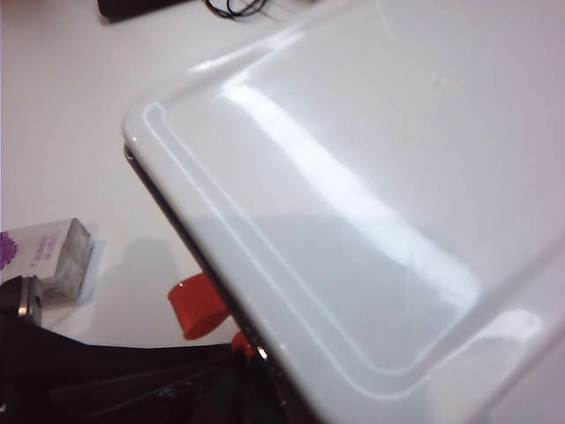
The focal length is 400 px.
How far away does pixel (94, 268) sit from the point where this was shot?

298 mm

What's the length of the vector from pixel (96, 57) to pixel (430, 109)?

492 mm

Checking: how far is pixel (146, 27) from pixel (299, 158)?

499 mm

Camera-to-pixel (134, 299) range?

276 mm

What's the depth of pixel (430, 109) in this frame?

126 mm

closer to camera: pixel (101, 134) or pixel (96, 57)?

pixel (101, 134)

